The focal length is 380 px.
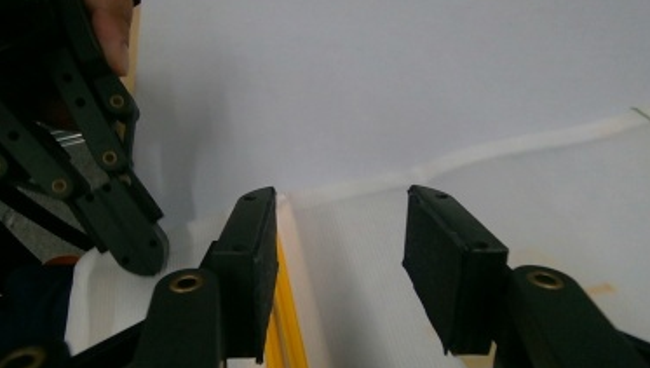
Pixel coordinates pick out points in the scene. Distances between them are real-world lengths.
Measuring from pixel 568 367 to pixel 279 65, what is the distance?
0.725 ft

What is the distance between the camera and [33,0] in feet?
0.43

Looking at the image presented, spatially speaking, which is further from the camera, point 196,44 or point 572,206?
point 196,44

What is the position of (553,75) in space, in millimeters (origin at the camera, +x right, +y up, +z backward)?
(126, 60, -214)

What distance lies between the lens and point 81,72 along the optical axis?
0.464 feet

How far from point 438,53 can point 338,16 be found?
76mm

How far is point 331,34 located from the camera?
0.25 m

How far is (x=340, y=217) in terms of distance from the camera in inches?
6.55

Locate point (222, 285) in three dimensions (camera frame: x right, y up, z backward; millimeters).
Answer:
(-19, -19, -69)

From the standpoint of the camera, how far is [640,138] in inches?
7.10

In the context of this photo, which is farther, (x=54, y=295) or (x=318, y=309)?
(x=54, y=295)

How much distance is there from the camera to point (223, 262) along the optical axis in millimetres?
69

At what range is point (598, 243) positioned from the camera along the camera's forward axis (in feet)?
0.49

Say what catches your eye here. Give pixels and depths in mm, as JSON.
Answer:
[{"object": "zipper", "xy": [286, 328], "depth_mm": 139}]

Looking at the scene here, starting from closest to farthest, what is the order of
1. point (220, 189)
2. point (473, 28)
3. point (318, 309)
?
point (318, 309) < point (220, 189) < point (473, 28)

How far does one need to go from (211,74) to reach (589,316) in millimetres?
230

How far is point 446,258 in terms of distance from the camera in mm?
76

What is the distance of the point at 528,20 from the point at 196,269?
263 millimetres
